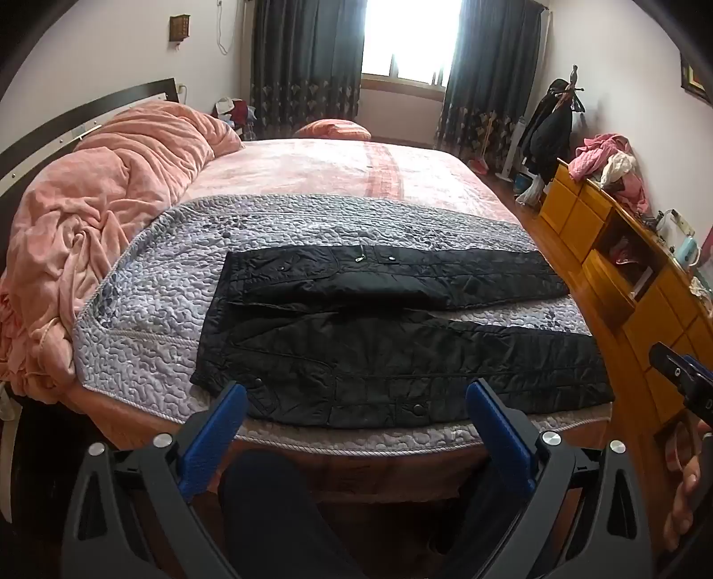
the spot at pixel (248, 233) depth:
68 centimetres
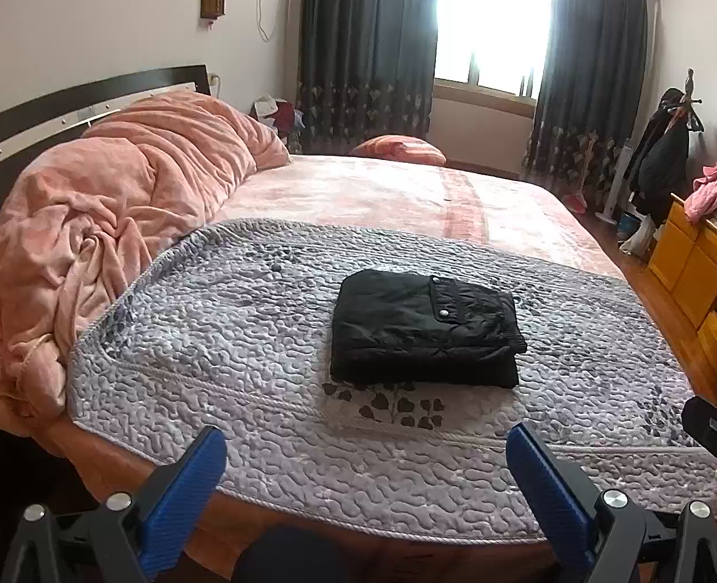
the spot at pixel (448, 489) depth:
41 centimetres
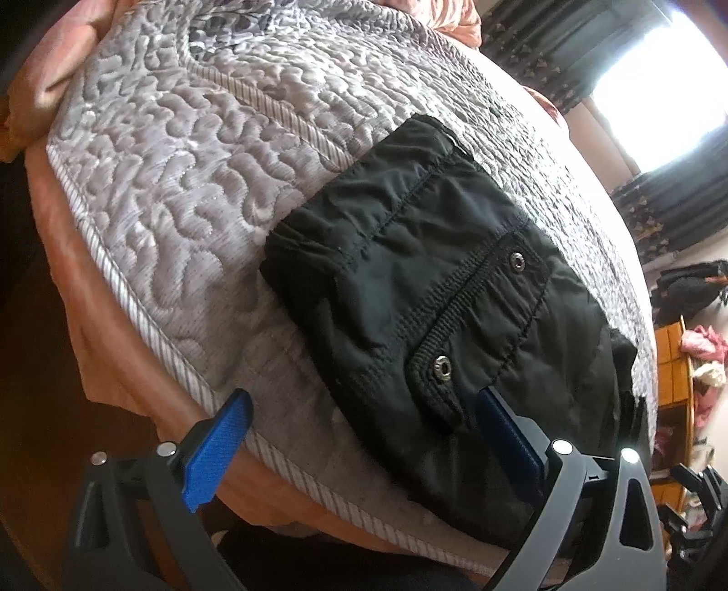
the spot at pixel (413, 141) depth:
15 centimetres
